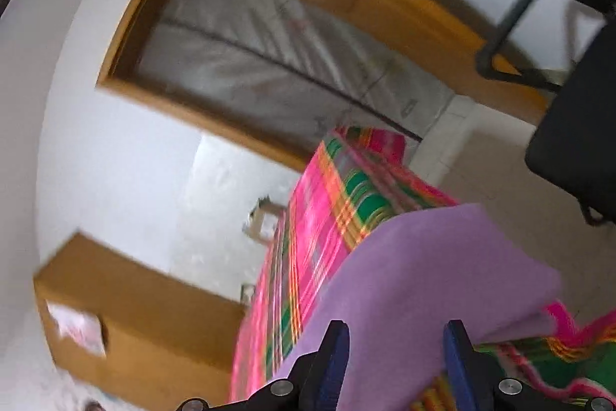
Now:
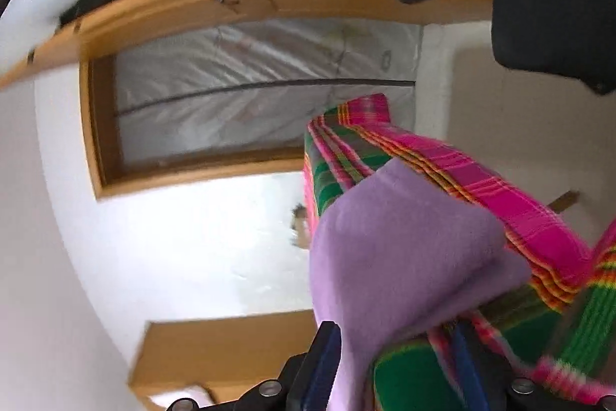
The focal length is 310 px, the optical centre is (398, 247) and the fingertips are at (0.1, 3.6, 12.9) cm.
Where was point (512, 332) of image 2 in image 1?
[538, 364]
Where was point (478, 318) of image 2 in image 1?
[510, 348]
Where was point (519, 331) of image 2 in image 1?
[543, 364]
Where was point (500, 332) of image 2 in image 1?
[530, 362]
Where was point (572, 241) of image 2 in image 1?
[571, 318]
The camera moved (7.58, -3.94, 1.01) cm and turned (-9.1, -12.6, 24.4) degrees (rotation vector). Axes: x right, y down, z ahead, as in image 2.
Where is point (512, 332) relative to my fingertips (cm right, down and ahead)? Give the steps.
Same point in image 1: (538, 364)
Lens distortion: too large to triangulate
Depth: about 12.8 cm
Right of the camera: about 5.1 cm
Down from the camera: about 3.8 cm
Offset = (right, down, depth) - fingertips = (5.1, 3.8, 12.8) - (0.1, 3.6, 12.9) = (5.0, 0.2, -0.1) cm
Would closing now pinch that exact spot? maybe
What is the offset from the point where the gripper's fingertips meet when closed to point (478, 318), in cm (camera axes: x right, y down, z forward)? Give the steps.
Same point in image 1: (510, 348)
Lens distortion: too large to triangulate
Depth: about 13.9 cm
Right of the camera: about 3.7 cm
Down from the camera: about 3.3 cm
Offset = (right, down, depth) - fingertips = (3.7, 3.3, 13.9) - (0.1, 3.6, 12.9) = (3.6, -0.3, 1.0) cm
Would closing now pinch that exact spot? maybe
